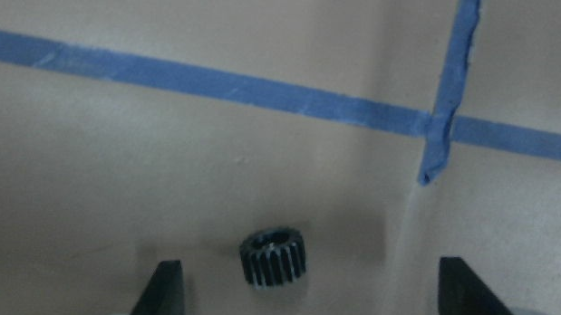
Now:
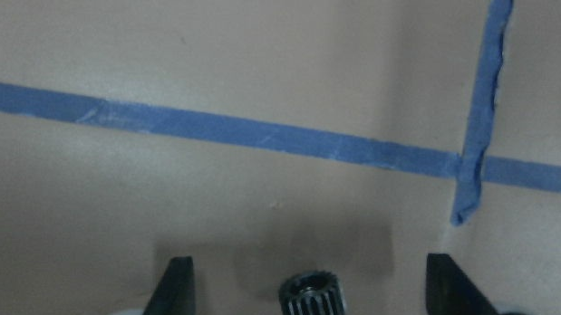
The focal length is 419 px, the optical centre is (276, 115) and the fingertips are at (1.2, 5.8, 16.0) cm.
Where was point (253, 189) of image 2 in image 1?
[218, 143]
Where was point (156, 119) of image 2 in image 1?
[119, 67]
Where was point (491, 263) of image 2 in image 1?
[455, 223]
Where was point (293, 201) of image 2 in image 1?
[259, 157]
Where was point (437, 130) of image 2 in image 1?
[408, 87]
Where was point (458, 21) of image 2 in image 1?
out of view
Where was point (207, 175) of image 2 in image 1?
[170, 126]
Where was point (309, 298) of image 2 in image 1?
[270, 252]
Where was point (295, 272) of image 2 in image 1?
[259, 228]
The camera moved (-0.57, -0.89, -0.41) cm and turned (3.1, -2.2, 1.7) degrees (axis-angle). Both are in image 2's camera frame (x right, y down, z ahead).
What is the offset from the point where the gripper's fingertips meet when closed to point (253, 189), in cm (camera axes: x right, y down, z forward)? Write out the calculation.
Match in image 1: (218, 143)
Lens distortion: small
With the camera's turn undone = (218, 143) rotated by (-3.1, 2.2, -1.7) degrees = (235, 167)
Parallax in y = 167 − 189 = -22 px
Pixels from centre = 167 − 115 = 52 px
Depth = (focal length × move down − pixels from centre × move ahead) ÷ parallax = (419 × (-0.89) − 52 × (-0.41)) ÷ (-22) = (-372.91 − (-21.32)) ÷ (-22) = -351.59 ÷ (-22) = 16.0 cm
Right of the camera = (x − centre x) × depth ÷ focal length = (253 − 276) × 16.0 ÷ 419 = -0.9 cm
Down from the camera = (y − centre y) × depth ÷ focal length = (189 − 115) × 16.0 ÷ 419 = 2.8 cm
Offset = (right, down, depth) − fingertips = (-0.9, 2.8, 16.0) − (1.2, 5.8, 16.0) = (-2.1, -3.0, 0.0) cm
Is that point where the fingertips would close? no
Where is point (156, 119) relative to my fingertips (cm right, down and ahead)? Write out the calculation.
Match in image 1: (119, 67)
Lens distortion: small
With the camera's turn undone = (119, 67) rotated by (-3.1, 2.2, -1.7) degrees = (137, 95)
Parallax in y = 95 − 119 = -24 px
Pixels from centre = 95 − 115 = -20 px
Depth = (focal length × move down − pixels from centre × move ahead) ÷ parallax = (419 × (-0.89) − (-20) × (-0.41)) ÷ (-24) = (-372.91 − 8.2) ÷ (-24) = -381.11 ÷ (-24) = 15.9 cm
Right of the camera = (x − centre x) × depth ÷ focal length = (156 − 276) × 15.9 ÷ 419 = -4.6 cm
Down from the camera = (y − centre y) × depth ÷ focal length = (119 − 115) × 15.9 ÷ 419 = 0.2 cm
Offset = (right, down, depth) − fingertips = (-4.6, 0.2, 15.9) − (1.2, 5.8, 16.0) = (-5.8, -5.6, -0.1) cm
Is that point where the fingertips would close? no
